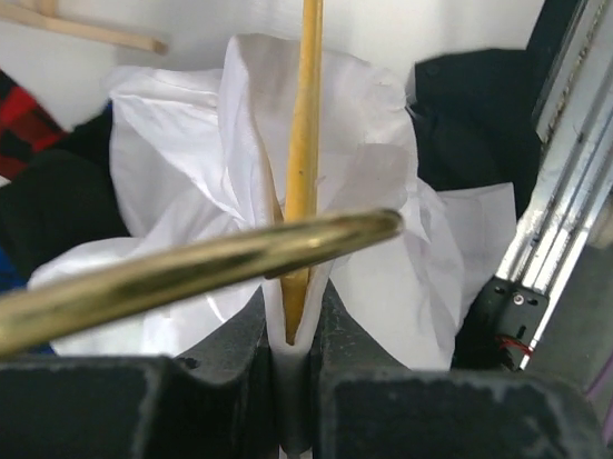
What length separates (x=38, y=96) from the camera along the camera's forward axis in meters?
0.51

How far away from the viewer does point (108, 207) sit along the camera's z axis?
0.38 m

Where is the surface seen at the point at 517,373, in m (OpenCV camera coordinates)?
(0.017, 0.012, 0.034)

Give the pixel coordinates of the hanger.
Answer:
(305, 129)

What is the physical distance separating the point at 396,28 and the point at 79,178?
32.5cm

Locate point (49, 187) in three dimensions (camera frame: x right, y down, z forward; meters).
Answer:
(-0.215, -0.035, 0.368)

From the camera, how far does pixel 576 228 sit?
428 mm

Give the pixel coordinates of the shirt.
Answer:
(178, 151)

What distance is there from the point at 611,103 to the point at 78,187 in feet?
1.61

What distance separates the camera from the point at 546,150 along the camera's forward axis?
42.1cm

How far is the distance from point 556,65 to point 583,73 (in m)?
0.03

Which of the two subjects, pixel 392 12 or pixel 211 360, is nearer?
pixel 211 360

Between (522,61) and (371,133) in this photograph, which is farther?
(522,61)

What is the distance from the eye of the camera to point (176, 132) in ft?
0.95

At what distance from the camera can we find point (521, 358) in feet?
1.50

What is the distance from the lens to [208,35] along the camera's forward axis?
45.8 centimetres

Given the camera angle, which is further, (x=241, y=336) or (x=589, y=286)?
(x=589, y=286)

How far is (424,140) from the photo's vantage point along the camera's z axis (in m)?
0.40

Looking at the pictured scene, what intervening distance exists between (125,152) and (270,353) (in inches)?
15.10
